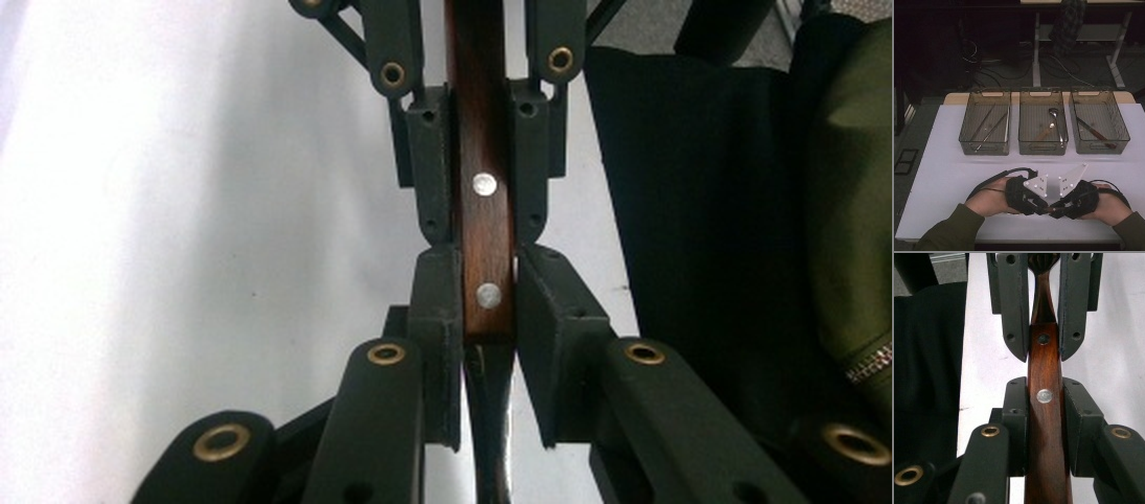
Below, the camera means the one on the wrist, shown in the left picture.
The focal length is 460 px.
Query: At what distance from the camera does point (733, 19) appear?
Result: Its depth is about 35.5 centimetres.
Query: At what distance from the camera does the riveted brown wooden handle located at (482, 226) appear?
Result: Its depth is about 9.3 centimetres.
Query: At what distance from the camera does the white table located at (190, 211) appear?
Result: Its depth is about 16.5 centimetres.
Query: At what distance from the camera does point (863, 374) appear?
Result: Its depth is about 17.8 centimetres.
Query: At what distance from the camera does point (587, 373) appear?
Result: Its depth is about 7.2 centimetres.
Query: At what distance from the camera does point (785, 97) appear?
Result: Its depth is about 26.2 centimetres.
